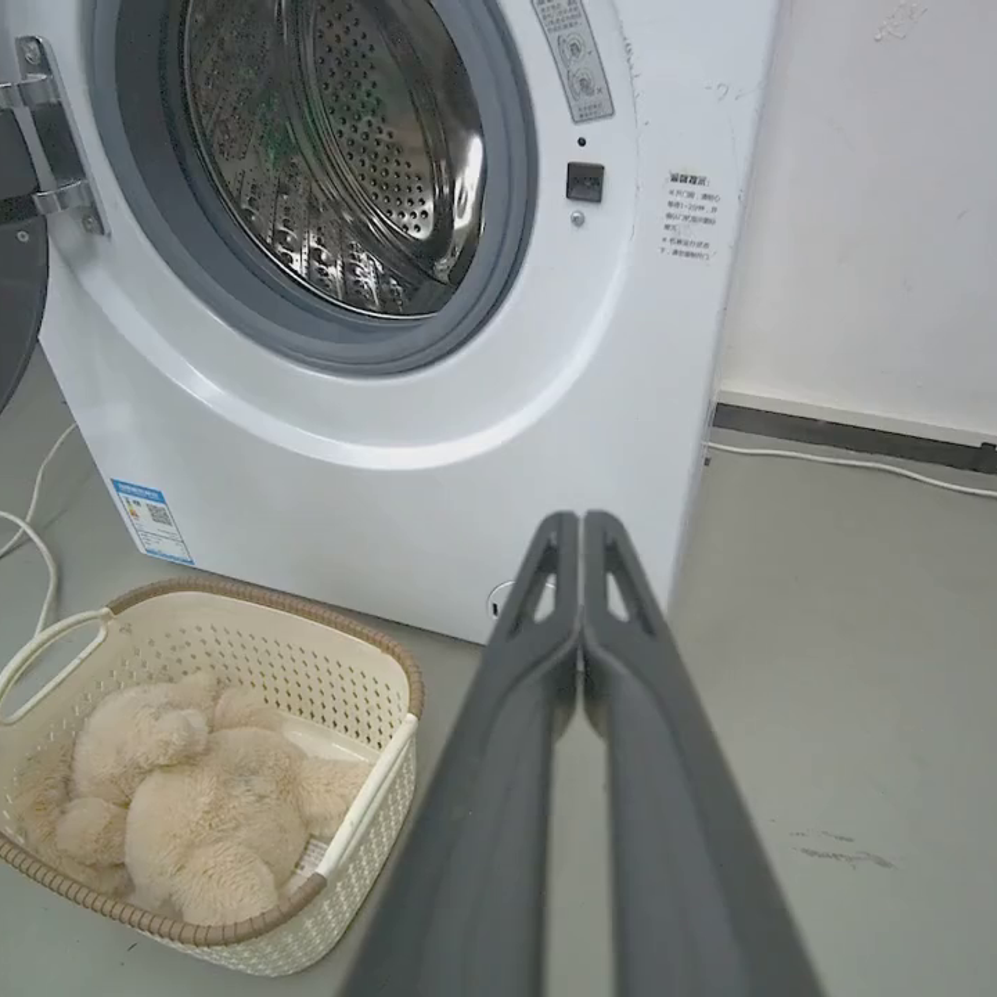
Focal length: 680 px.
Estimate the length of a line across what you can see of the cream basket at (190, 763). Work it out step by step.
True span ≈ 25.5 cm
Edges: (119, 921), (269, 591)
Apparent span = sqrt((269 - 119)^2 + (921 - 591)^2) = 362 px
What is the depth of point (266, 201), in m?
0.627
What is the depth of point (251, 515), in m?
0.671
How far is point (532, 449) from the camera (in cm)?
51.7
